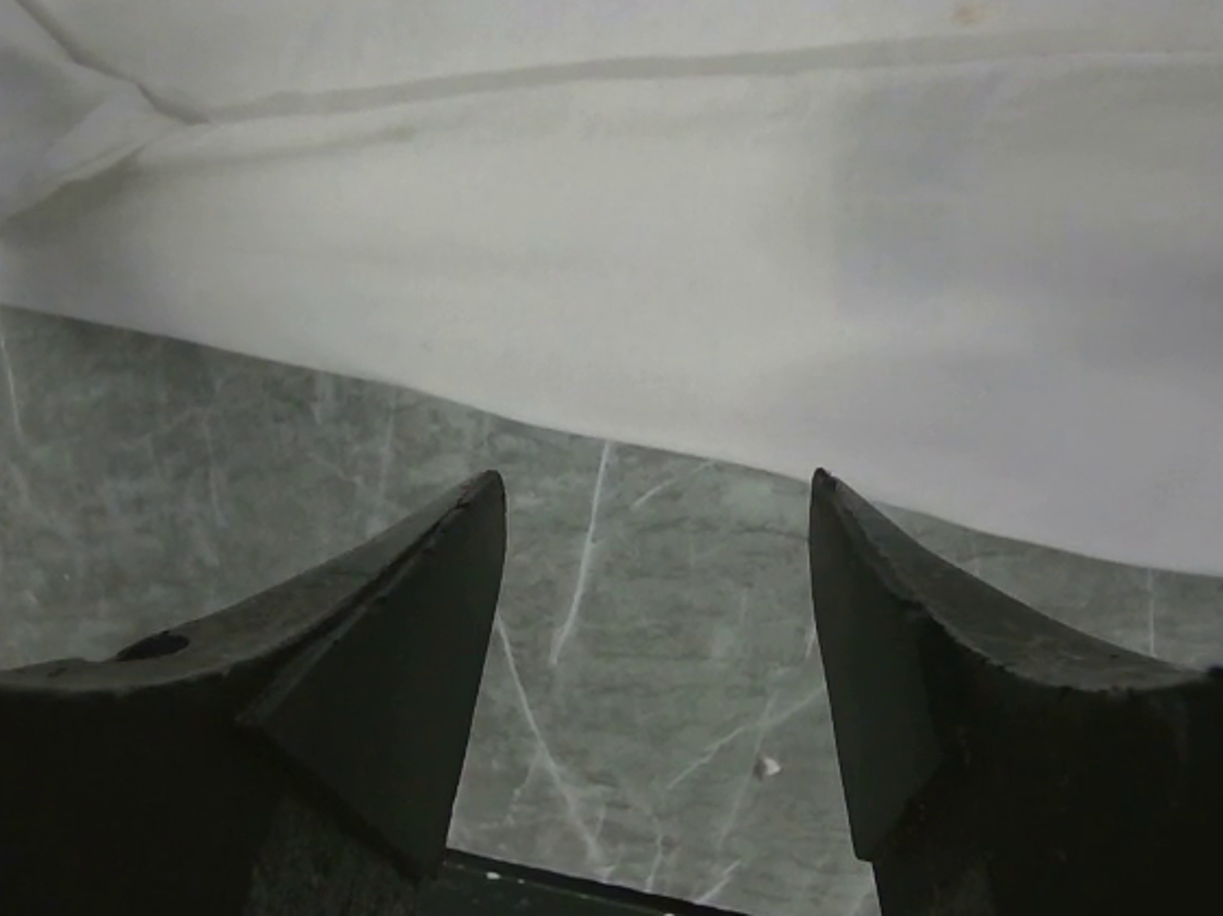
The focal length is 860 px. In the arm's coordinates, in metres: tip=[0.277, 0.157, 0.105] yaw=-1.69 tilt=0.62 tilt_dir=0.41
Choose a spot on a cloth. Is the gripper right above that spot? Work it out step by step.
Cloth: pixel (930, 186)
Going straight down, the gripper lands at: (785, 344)
Error right in the picture ~ 0.034 m
Error up in the picture ~ 0.043 m
Picture right, in the arm's axes = (cos(yaw), sin(yaw)) = (cos(-1.69), sin(-1.69)) = (-0.119, -0.993)
Picture up, in the arm's axes = (-sin(yaw), cos(yaw)) = (0.993, -0.119)
Move = error right * picture right + error up * picture up = 0.034 * (-0.119, -0.993) + 0.043 * (0.993, -0.119) = (0.039, -0.039) m
New position = tip + move = (0.277, 0.157) + (0.039, -0.039) = (0.316, 0.118) m
Length of the move = sqrt(0.039**2 + (-0.039)**2) = 0.055 m
Lined up (within 0.02 m)? 0.055 >= 0.02, so no
